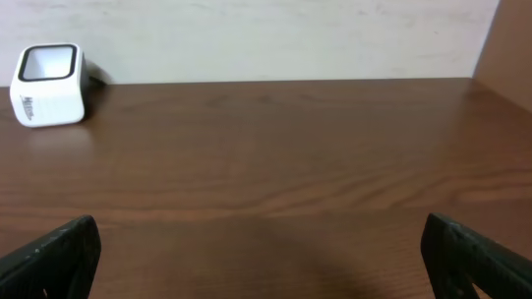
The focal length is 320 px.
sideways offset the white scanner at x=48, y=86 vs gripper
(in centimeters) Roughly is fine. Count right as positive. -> -28
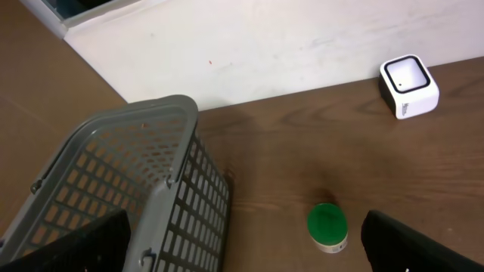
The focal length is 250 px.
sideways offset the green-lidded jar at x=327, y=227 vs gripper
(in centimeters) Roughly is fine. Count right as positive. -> +14
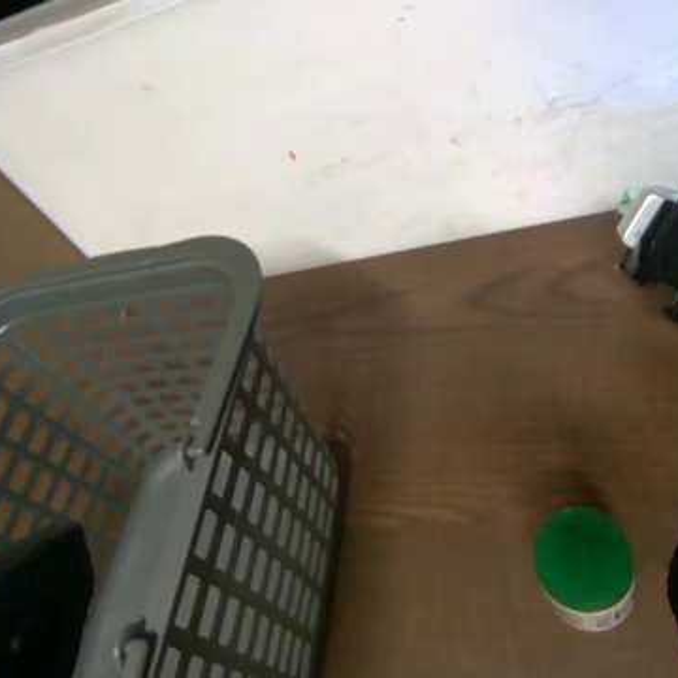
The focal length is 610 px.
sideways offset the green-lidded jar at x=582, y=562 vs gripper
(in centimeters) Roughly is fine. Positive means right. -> +14
